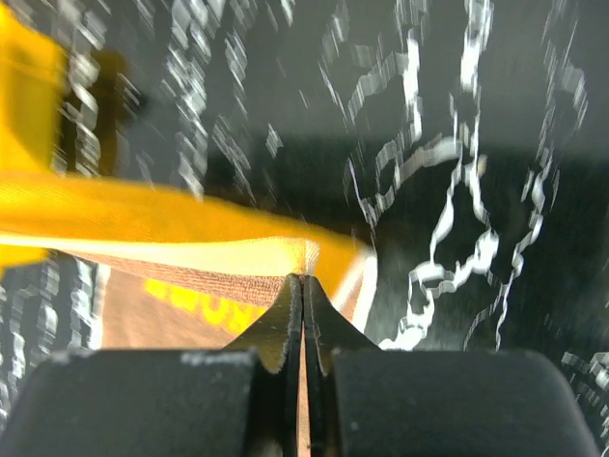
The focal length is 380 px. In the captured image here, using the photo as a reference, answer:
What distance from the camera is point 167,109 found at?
0.32 meters

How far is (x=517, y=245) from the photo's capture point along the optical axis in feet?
0.69

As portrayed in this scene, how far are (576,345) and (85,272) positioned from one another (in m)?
0.40

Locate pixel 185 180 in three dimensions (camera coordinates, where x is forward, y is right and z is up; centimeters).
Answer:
(31.0, -9.7, 3.9)

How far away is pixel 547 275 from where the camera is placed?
20.3 cm

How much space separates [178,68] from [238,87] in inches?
2.51

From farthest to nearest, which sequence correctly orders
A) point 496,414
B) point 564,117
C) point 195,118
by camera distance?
point 195,118 → point 564,117 → point 496,414

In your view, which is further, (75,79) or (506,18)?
(75,79)

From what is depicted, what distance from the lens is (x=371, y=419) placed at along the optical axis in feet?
0.10

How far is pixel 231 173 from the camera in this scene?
0.951 feet

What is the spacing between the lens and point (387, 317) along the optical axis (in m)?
0.24

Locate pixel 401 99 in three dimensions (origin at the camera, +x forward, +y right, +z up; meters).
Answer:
(0.232, 0.060, 0.080)

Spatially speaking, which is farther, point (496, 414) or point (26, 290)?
point (26, 290)

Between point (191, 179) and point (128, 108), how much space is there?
3.74 inches

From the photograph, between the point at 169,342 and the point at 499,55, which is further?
the point at 169,342

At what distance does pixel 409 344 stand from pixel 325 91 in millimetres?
174

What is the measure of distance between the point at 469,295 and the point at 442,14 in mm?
165

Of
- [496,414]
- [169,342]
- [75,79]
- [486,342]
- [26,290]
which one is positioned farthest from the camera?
[26,290]

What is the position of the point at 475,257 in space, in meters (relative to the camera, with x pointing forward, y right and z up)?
(0.219, 0.100, -0.017)

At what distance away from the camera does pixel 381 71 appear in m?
0.24

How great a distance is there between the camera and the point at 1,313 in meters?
0.44

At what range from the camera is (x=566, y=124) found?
19.6cm

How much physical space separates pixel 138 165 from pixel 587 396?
1.171ft
